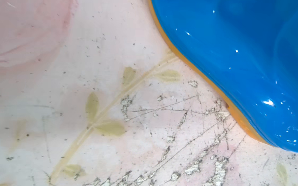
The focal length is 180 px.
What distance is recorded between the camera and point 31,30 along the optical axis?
186 mm

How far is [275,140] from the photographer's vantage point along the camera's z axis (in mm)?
154

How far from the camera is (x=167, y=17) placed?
0.177 m

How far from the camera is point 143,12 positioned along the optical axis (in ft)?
0.645

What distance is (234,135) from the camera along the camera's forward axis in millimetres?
193

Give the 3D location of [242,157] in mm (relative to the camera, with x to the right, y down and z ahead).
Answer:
(109, 70, 192)

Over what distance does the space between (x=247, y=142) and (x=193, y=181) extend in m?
0.077

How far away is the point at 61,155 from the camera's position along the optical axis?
0.587ft

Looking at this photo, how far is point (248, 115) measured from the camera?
0.540 ft

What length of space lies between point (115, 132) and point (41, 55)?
0.316 ft

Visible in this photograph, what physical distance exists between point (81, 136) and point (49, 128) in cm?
2.9

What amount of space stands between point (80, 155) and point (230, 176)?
16.1 centimetres

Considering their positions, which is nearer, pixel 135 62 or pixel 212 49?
pixel 212 49

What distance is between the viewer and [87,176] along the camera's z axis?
179mm

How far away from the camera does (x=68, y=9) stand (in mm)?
190

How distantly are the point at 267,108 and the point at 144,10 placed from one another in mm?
156

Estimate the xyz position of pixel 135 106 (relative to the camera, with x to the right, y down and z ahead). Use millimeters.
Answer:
(-13, 13, 187)

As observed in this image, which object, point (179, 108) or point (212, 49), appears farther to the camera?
point (179, 108)

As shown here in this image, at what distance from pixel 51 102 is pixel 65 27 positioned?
0.069 metres

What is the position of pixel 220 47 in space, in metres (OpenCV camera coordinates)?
(0.070, -0.042, 0.166)
